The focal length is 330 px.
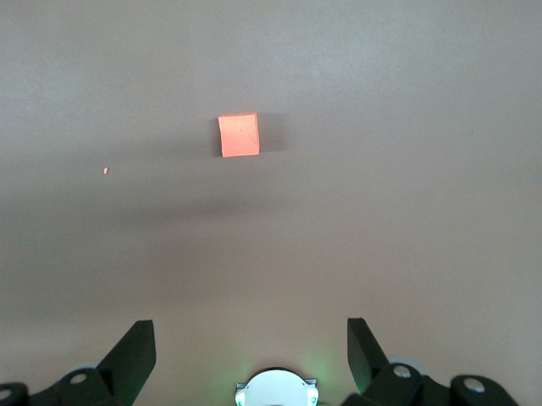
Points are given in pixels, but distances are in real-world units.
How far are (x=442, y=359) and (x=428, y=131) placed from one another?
50.7 centimetres

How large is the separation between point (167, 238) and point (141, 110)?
0.24 metres

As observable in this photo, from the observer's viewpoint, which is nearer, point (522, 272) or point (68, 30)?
point (68, 30)

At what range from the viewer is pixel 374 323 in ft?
2.26

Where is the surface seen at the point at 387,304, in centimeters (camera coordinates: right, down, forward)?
(23.6, 20.6, 67.4)

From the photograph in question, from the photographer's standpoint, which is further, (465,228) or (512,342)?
(512,342)

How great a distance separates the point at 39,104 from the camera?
554 mm

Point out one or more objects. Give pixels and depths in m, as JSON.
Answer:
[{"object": "orange block", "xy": [238, 136], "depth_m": 0.510}, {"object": "tiny orange crumb", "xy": [106, 172], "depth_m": 0.591}]

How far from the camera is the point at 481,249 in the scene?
634 millimetres

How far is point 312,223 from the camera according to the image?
0.62 metres

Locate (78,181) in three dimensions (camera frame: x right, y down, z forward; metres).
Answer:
(-0.357, -0.042, 0.596)

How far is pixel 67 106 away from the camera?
0.56 meters

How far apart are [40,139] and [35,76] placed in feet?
0.35

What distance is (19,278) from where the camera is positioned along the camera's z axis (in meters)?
0.66

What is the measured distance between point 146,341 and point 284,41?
0.50 metres

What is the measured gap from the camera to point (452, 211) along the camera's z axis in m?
0.61

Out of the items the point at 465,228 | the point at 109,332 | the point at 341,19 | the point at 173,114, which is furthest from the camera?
the point at 109,332

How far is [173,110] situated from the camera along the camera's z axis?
0.56m
